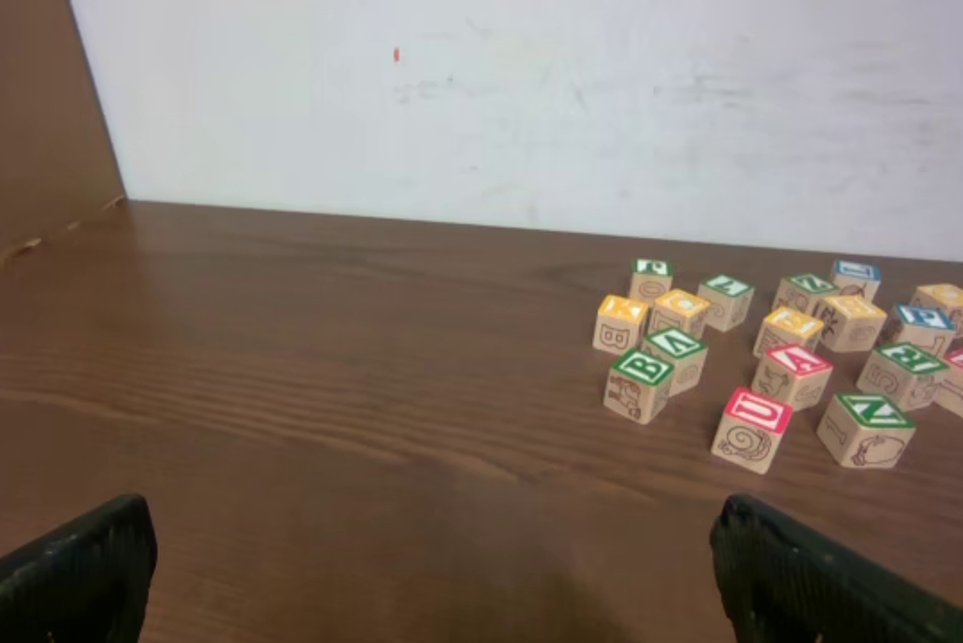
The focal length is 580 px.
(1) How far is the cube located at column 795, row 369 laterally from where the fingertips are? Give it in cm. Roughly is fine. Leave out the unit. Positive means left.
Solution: -22
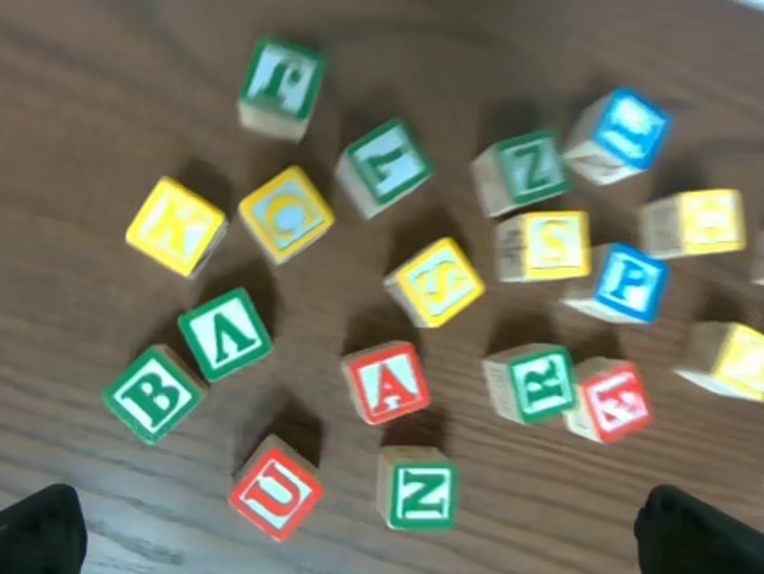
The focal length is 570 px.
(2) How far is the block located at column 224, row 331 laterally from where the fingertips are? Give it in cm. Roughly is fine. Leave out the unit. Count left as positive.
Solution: +5
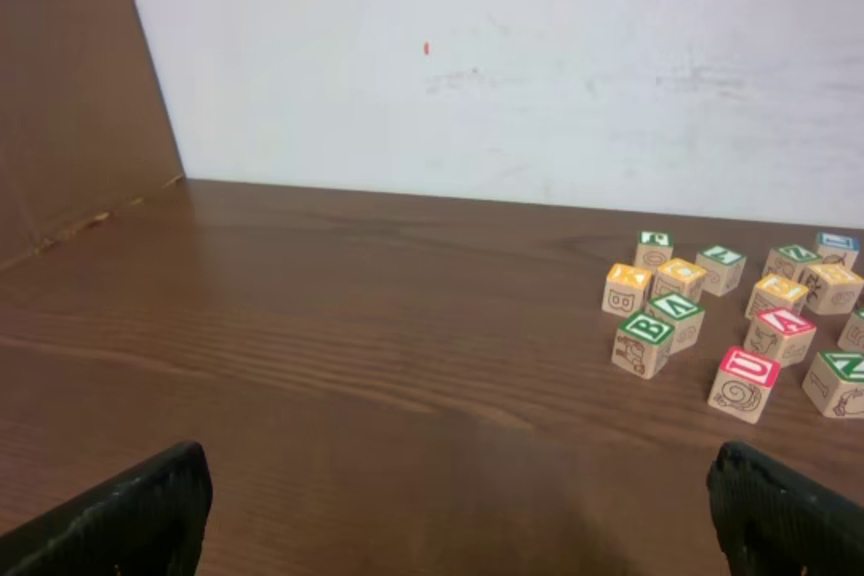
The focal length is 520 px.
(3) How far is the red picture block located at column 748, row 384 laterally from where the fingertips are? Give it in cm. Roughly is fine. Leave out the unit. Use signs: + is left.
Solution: -18
